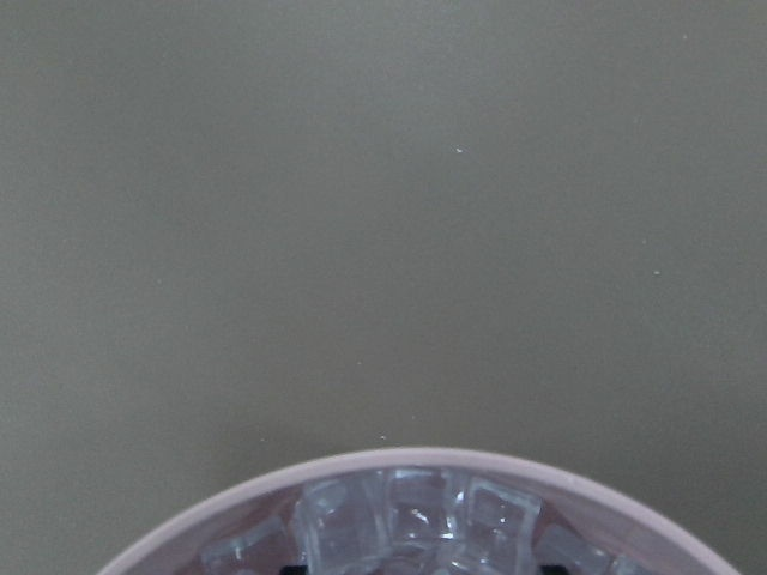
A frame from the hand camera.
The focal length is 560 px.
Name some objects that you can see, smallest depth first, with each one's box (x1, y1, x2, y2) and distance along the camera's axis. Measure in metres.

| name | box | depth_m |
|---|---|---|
| pink bowl | [98, 448, 738, 575] | 0.124 |
| clear ice cube | [535, 525, 612, 575] | 0.146 |
| clear ice cube | [200, 516, 290, 575] | 0.149 |

